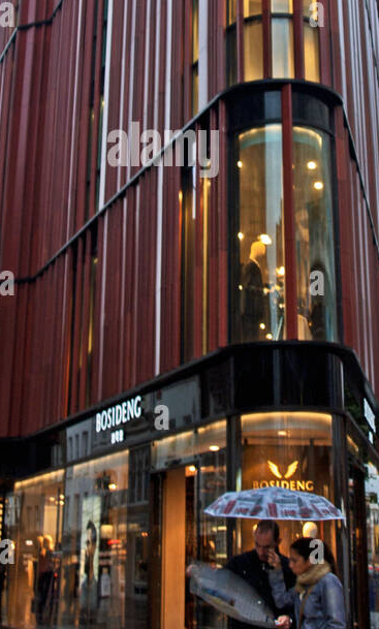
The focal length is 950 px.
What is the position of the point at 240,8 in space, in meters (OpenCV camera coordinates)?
(0.95, -5.68, 17.15)

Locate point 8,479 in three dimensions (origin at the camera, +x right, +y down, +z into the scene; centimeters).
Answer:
(-551, 498, 2955)

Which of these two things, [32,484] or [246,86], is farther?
[32,484]

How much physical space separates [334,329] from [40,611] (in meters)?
13.5

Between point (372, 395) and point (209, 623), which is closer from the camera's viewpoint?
point (209, 623)

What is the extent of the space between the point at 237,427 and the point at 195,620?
12.3ft

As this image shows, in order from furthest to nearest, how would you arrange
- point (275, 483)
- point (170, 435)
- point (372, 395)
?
point (372, 395) > point (170, 435) > point (275, 483)

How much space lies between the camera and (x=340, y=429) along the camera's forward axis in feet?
50.3

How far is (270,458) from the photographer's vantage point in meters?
15.2

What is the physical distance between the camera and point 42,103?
102ft

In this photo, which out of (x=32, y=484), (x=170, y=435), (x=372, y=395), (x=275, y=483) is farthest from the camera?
(x=32, y=484)

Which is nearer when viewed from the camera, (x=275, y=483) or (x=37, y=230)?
(x=275, y=483)

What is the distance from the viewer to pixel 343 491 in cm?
1526

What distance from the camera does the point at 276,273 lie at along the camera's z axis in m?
15.9

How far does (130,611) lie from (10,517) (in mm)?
10986

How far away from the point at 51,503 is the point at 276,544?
1812 cm

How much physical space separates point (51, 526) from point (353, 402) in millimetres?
10863

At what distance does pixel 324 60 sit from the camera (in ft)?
56.4

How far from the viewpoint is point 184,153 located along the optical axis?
730 inches

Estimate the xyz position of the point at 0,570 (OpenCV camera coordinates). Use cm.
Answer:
(-582, 779, 3014)

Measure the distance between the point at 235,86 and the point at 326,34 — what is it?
229 centimetres

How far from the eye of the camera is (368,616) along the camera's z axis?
18.7 m

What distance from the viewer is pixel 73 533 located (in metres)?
23.5
